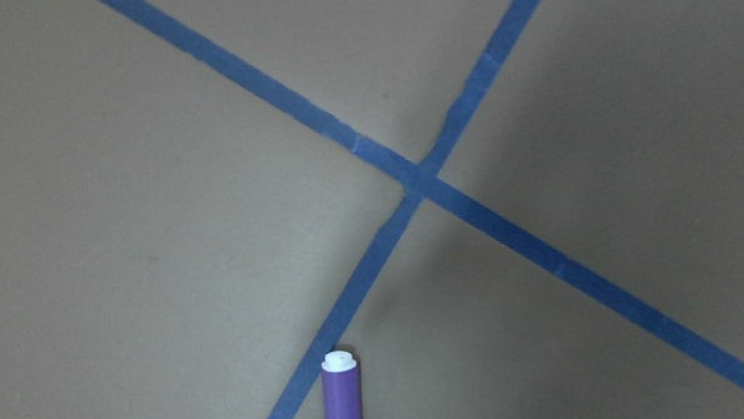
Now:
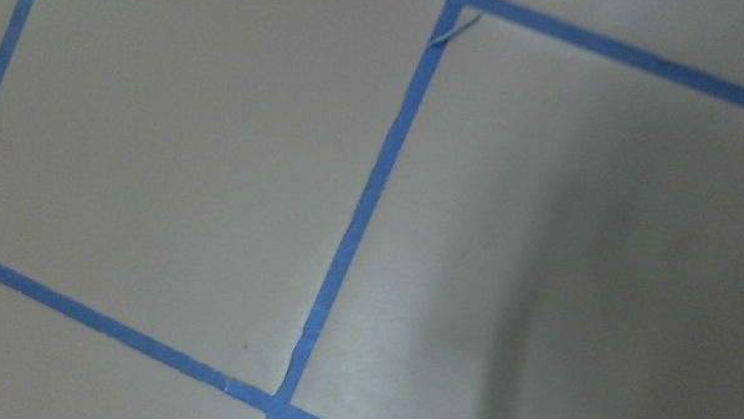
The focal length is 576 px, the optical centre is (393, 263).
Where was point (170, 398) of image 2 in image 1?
[279, 153]
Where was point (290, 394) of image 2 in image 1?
[437, 166]
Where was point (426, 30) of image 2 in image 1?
out of view
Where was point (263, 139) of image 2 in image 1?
out of view
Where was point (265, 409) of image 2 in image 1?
[404, 180]
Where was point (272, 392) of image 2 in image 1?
[415, 160]
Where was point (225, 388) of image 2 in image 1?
[353, 148]
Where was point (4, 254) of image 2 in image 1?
out of view
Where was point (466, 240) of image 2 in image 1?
out of view
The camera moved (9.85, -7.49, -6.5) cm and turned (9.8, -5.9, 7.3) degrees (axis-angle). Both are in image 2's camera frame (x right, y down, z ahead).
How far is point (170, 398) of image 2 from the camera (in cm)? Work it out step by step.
Match in image 1: (279, 153)
Lens distortion: small
Corrected for the turn = (279, 153) rotated by (-9.8, 5.9, -7.3) degrees = (334, 265)
Shift in x = 334 − 170 = 164 px
Pixels from centre = 334 − 393 = -59 px
Depth = (focal length × move right − pixels from centre × move ahead) / shift = (576 × 9.85 − (-59) × (-6.5)) / 164 = (5673.6 − 383.5) / 164 = 5290.1 / 164 = 32.3 cm
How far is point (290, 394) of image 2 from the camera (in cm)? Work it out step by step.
Match in image 1: (437, 166)
Lens distortion: small
Corrected for the turn = (437, 166) rotated by (-9.8, 5.9, -7.3) degrees = (490, 256)
Shift in x = 490 − 290 = 200 px
Pixels from centre = 490 − 393 = 97 px
Depth = (focal length × move right − pixels from centre × move ahead) / shift = (576 × 9.85 − 97 × (-6.5)) / 200 = (5673.6 − (-630.5)) / 200 = 6304.1 / 200 = 31.5 cm
